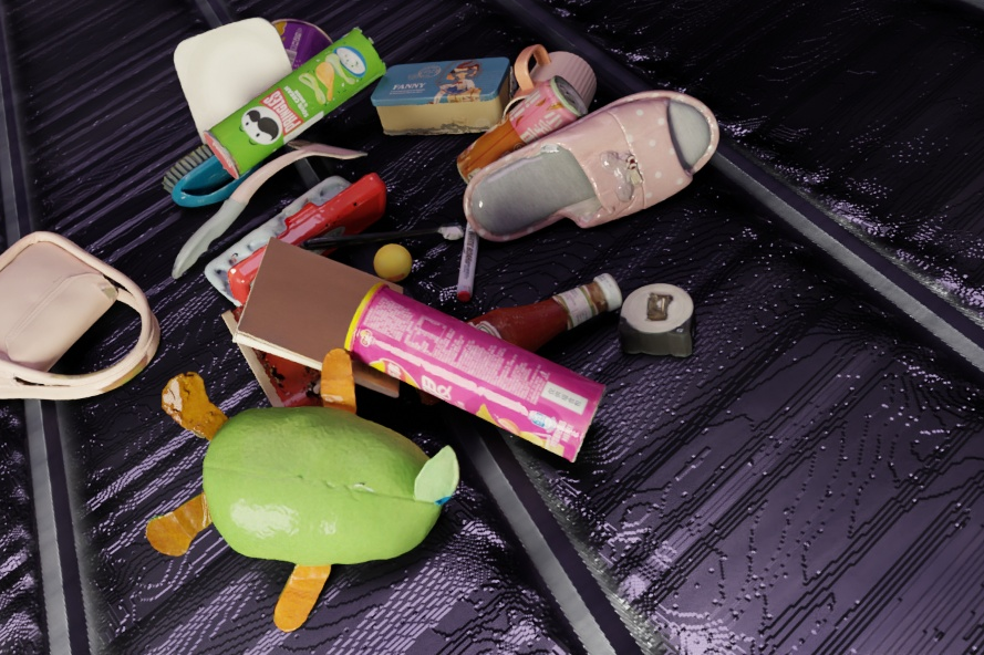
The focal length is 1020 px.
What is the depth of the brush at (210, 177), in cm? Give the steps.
Edges: (162, 184), (248, 171)
Physical size across the line of sight ≈ 11.1 cm
Size in the image = √((248 - 162)² + (184 - 171)²) = 87 px
Depth = focal length · physical size / size in the image = 1020 · 11.1 / 87 = 130.1 cm
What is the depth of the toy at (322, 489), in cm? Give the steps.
Edges: (148, 523), (436, 521)
Physical size across the line of sight ≈ 23.2 cm
Size in the image = √((436 - 148)² + (523 - 521)²) = 288 px
Depth = focal length · physical size / size in the image = 1020 · 23.2 / 288 = 82.2 cm
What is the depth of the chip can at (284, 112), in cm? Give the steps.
Edges: (217, 158), (375, 48)
Physical size across the line of sight ≈ 23.8 cm
Size in the image = √((375 - 217)² + (158 - 48)²) = 193 px
Depth = focal length · physical size / size in the image = 1020 · 23.8 / 193 = 125.8 cm
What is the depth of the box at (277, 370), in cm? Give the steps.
Edges: (223, 318), (323, 396)
Physical size across the line of sight ≈ 11.9 cm
Size in the image = √((323 - 223)² + (396 - 318)²) = 127 px
Depth = focal length · physical size / size in the image = 1020 · 11.9 / 127 = 95.6 cm
